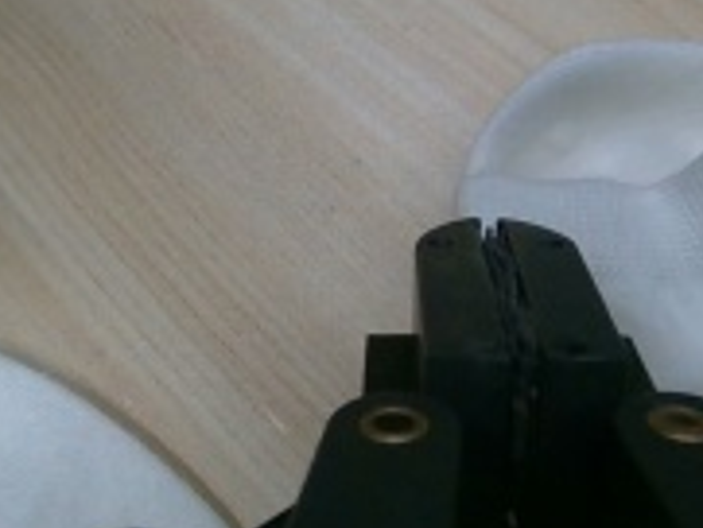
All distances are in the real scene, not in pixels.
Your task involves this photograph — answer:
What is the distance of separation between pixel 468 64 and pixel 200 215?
5.6 cm

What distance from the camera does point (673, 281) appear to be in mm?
107

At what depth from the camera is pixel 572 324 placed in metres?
0.077

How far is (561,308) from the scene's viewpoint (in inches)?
3.12

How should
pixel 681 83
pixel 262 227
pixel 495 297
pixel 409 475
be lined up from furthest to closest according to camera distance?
pixel 262 227 → pixel 681 83 → pixel 495 297 → pixel 409 475

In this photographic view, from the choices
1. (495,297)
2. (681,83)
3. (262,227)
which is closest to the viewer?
(495,297)

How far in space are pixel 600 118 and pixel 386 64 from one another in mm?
45

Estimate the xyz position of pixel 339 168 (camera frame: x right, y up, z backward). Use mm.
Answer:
(-2, 17, -148)

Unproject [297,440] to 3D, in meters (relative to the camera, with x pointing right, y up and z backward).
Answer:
(-0.008, -0.027, -0.132)

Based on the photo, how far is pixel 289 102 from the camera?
0.153 meters

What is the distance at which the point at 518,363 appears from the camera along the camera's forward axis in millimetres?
77

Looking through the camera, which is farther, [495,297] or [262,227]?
[262,227]

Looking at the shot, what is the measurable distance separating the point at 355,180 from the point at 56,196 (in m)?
0.051

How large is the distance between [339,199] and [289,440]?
0.136 feet

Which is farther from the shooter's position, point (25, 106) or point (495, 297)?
point (25, 106)

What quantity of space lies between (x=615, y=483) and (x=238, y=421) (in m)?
0.075

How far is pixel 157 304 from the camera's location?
141mm

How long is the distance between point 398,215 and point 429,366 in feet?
0.234

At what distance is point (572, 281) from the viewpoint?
0.083 meters

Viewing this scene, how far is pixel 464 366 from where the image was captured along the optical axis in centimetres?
7.5

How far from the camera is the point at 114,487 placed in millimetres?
127

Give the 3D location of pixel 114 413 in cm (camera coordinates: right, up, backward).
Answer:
(-3.7, -2.3, -13.6)
